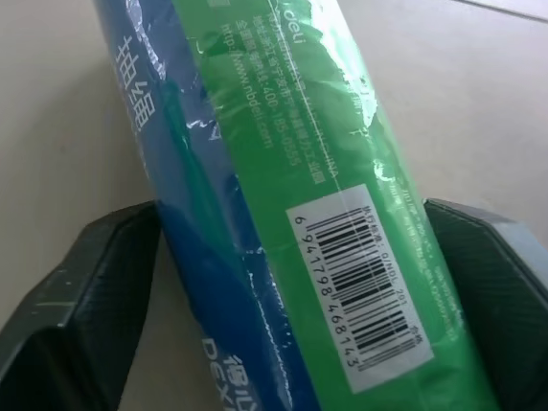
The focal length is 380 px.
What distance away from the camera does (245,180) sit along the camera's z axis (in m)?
0.065

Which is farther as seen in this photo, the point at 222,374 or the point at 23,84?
the point at 23,84

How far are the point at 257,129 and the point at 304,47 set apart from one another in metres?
0.020

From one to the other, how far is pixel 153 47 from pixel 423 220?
6.2 cm

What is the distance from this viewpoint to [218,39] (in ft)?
0.225

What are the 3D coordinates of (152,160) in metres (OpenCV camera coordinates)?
(-0.024, -0.009, 0.075)

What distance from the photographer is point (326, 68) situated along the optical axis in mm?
71

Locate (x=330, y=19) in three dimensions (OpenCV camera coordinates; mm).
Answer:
(11, -38, 76)

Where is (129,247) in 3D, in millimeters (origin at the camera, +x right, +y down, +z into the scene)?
(-29, 9, 75)

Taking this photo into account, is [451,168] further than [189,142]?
Yes

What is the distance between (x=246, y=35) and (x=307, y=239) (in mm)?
39

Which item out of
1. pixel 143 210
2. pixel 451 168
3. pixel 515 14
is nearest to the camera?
pixel 143 210

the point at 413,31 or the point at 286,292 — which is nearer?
the point at 286,292

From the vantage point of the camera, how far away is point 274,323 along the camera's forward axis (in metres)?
0.063

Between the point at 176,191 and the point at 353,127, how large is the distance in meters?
0.035

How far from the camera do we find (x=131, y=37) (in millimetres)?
76

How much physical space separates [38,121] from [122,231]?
52mm

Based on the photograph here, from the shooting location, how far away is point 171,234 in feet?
0.242

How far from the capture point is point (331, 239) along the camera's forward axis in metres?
0.063

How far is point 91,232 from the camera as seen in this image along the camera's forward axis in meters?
0.071

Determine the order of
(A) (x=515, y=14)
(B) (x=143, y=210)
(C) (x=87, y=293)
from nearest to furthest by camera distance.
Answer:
(C) (x=87, y=293) → (B) (x=143, y=210) → (A) (x=515, y=14)

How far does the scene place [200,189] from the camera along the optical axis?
6.7 centimetres
